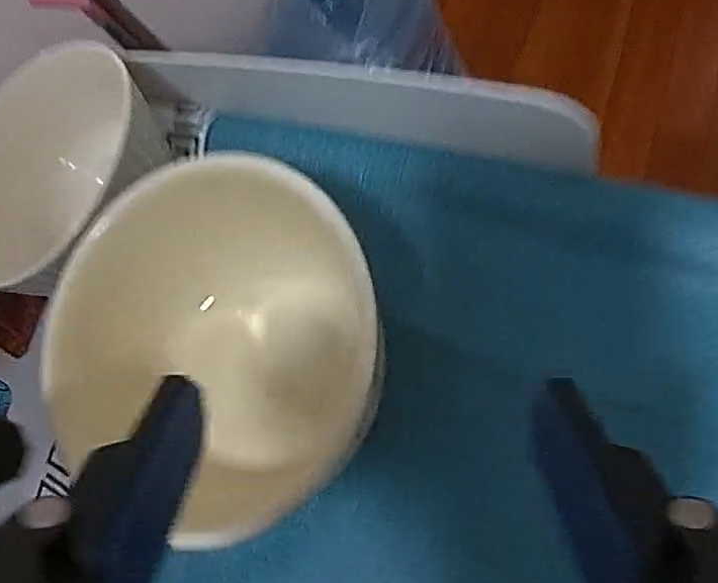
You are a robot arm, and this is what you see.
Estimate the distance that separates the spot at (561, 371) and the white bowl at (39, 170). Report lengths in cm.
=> Approx. 23.8 centimeters
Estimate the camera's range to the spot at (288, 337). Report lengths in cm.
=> Approx. 21.3 centimeters
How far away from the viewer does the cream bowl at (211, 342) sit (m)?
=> Approx. 0.219 meters
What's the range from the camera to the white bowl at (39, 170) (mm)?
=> Approx. 259 millimeters
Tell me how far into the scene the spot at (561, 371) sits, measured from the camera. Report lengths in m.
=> Approx. 0.185 meters
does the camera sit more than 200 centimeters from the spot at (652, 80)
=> No
